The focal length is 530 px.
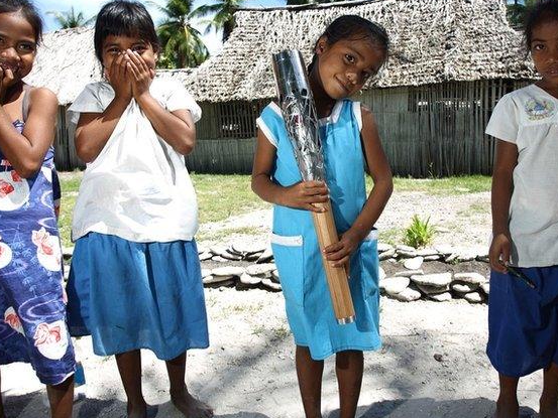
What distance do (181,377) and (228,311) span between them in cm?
131

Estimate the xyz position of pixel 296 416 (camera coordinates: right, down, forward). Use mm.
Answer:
(77, 879, 2237)

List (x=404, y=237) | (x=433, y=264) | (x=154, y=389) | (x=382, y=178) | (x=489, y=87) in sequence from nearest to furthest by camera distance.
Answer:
(x=382, y=178)
(x=154, y=389)
(x=433, y=264)
(x=404, y=237)
(x=489, y=87)

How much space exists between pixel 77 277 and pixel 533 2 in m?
1.94

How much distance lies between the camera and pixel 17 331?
1.98m

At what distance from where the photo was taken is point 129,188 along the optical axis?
2.00m

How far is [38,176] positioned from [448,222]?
4817 millimetres

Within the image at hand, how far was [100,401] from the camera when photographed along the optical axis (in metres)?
2.55

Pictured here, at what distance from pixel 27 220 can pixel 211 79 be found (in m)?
11.7

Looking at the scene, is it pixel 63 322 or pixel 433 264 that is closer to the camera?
pixel 63 322

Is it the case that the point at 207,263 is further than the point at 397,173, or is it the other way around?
the point at 397,173

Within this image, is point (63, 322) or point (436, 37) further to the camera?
point (436, 37)

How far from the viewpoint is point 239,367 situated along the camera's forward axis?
2.79m

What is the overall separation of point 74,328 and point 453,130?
938 cm

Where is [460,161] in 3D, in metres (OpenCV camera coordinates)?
(3.65, -0.95, 10.28)

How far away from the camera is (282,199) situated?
1.74 m

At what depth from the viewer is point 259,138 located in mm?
1868

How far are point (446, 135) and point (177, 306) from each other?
922 centimetres

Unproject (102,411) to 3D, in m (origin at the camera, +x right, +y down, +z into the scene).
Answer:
(-0.77, 0.90, 2.45)

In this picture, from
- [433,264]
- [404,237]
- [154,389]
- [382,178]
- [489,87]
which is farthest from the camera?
[489,87]

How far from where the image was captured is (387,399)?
2318mm

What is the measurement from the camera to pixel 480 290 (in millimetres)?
3419

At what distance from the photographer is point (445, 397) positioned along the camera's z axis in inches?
89.8
